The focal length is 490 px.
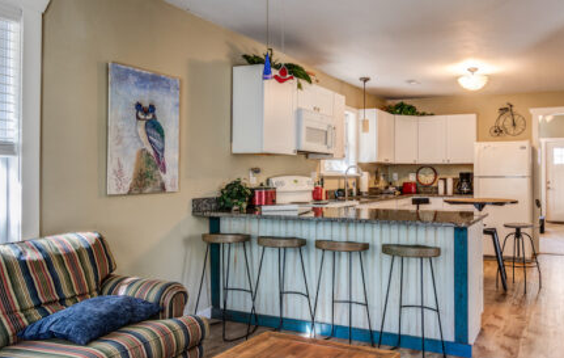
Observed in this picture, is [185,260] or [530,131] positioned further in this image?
[530,131]

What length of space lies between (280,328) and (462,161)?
4.66m

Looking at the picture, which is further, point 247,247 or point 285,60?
point 285,60

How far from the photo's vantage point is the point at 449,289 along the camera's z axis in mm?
3267

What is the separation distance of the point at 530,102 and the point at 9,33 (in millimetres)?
6847

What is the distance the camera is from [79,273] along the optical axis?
2.71m

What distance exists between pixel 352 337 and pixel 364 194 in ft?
11.0

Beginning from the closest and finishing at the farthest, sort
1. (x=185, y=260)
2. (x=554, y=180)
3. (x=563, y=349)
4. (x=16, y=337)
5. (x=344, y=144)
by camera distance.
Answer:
(x=16, y=337)
(x=563, y=349)
(x=185, y=260)
(x=344, y=144)
(x=554, y=180)

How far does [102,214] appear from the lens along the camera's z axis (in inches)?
126

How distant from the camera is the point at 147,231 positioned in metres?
3.55

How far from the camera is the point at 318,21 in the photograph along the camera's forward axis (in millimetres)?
3996

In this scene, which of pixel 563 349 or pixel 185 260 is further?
pixel 185 260

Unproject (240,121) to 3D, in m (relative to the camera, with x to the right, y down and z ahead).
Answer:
(-0.36, -0.51, 4.29)

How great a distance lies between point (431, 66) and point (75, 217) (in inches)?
162

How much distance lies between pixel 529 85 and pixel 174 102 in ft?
16.9

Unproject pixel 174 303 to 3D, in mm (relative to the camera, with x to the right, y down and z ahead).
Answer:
(-590, 687, 2754)

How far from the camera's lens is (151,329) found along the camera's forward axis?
7.98 ft

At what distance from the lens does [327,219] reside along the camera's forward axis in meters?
3.53

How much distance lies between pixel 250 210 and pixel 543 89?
5.14 m

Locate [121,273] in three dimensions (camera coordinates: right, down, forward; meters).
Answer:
(-1.07, 0.63, 3.34)

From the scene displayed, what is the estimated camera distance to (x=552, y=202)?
11375 millimetres

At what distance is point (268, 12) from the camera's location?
12.4 feet

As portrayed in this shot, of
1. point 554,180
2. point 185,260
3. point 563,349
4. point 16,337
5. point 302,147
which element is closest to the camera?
point 16,337
